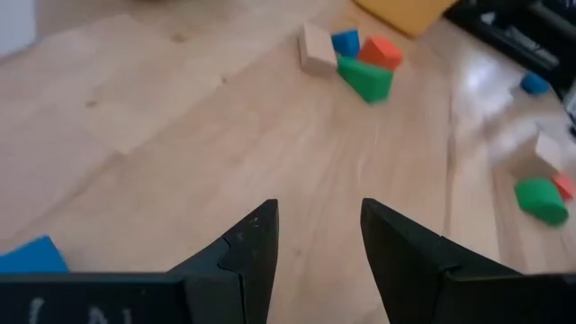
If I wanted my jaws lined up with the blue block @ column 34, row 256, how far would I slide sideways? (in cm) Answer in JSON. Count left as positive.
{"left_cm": 10.2}
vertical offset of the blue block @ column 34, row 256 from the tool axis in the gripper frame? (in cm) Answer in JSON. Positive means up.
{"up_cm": -1.1}
